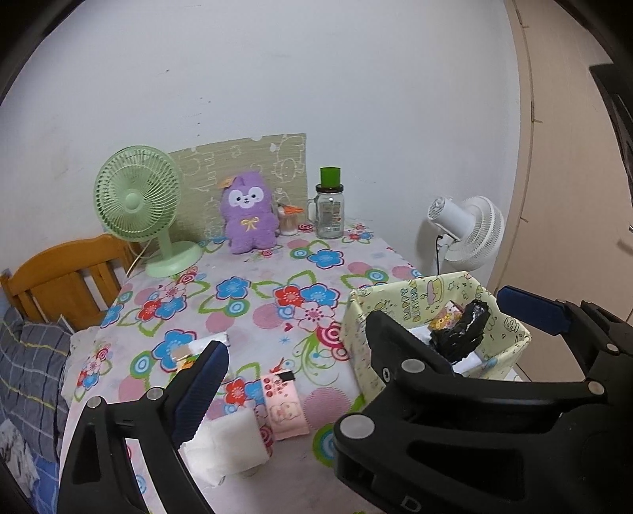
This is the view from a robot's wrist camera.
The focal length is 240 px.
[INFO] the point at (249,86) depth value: 49.3 cm.
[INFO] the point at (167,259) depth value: 54.6 cm.
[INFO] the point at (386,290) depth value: 29.7 cm.
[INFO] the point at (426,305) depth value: 32.7 cm.
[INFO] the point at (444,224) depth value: 72.4 cm.
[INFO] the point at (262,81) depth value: 49.5 cm.
